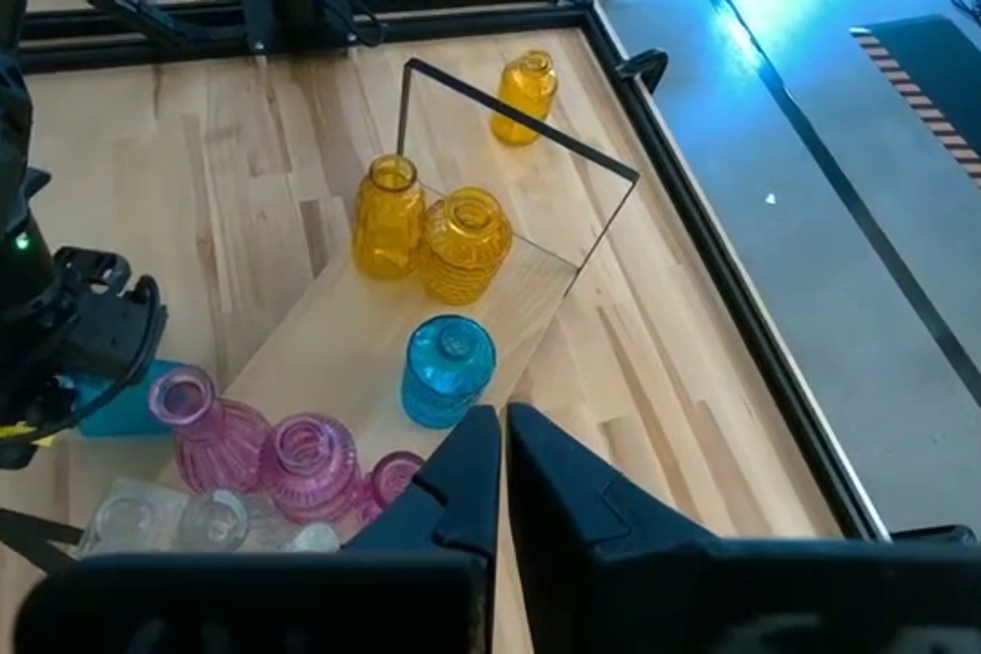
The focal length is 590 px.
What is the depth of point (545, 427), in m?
0.092
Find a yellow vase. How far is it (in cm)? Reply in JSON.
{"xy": [391, 200], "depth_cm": 45.0}
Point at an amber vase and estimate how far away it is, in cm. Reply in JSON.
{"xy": [467, 237], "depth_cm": 44.7}
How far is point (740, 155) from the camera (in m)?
1.933
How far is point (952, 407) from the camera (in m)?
1.596
